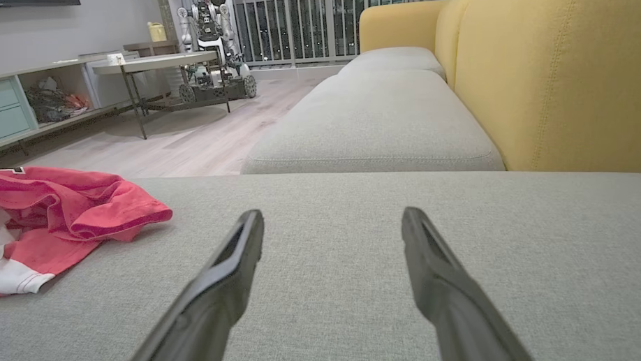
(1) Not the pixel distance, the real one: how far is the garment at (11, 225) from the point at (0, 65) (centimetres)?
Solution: About 253.1 centimetres.
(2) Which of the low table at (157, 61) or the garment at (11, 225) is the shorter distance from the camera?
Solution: the garment
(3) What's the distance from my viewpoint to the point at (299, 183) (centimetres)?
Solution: About 50.5 centimetres from the camera.
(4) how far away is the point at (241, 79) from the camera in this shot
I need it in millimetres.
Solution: That's 3168 millimetres.
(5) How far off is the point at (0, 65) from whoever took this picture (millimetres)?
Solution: 2126 millimetres.
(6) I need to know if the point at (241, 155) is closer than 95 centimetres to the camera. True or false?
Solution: False
